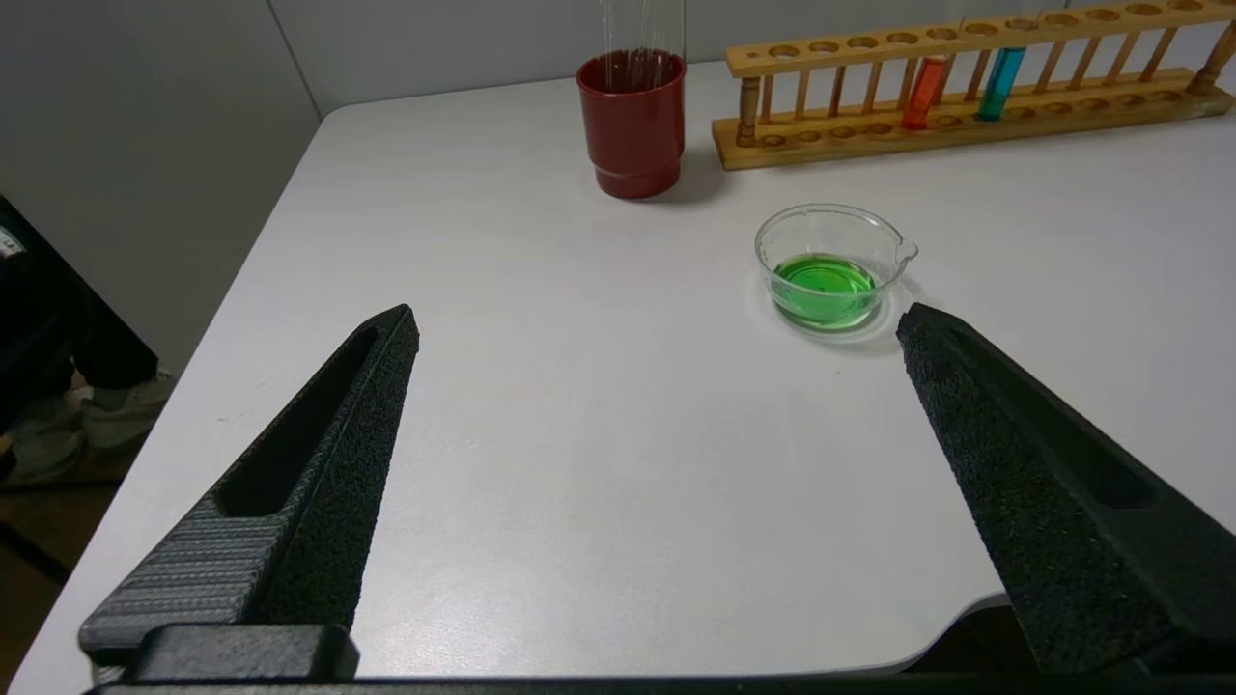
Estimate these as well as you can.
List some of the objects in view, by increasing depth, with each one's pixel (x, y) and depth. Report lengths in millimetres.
1. glass dish: [828, 267], 408 mm
2. red plastic cup: [632, 101], 432 mm
3. red test tube: [930, 74], 473 mm
4. blue test tube: [999, 83], 482 mm
5. wooden test tube rack: [809, 99], 576 mm

